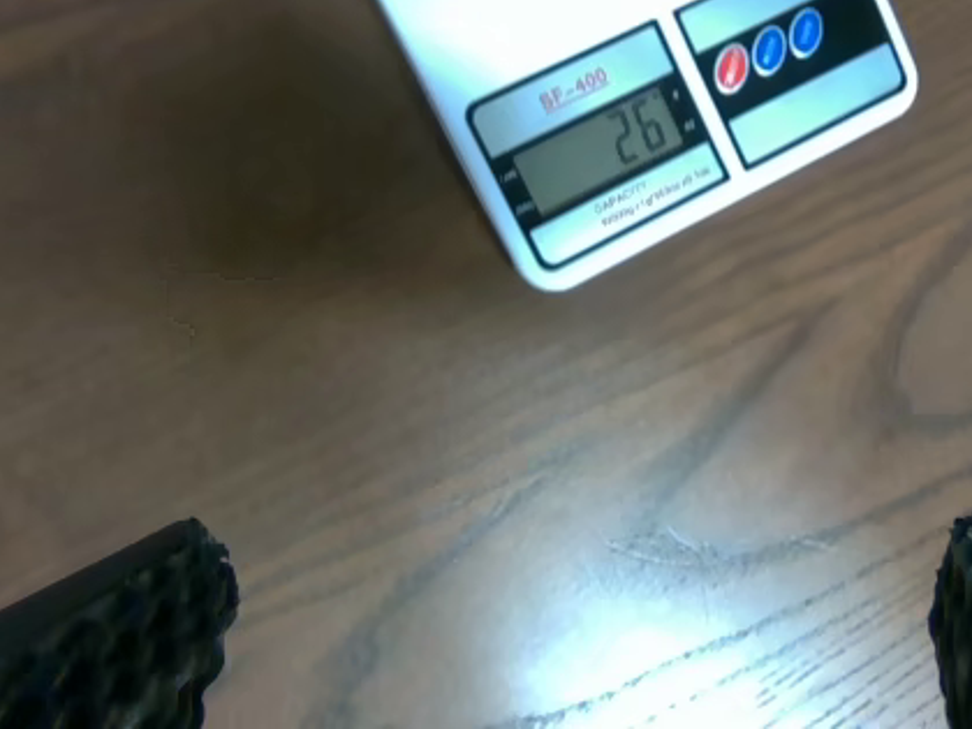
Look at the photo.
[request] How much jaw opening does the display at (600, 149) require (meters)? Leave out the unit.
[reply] 0.020
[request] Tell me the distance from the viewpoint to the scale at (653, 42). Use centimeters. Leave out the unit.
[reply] 23.4
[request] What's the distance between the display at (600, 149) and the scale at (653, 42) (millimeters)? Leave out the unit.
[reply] 38
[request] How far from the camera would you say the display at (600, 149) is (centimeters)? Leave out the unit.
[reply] 23.2
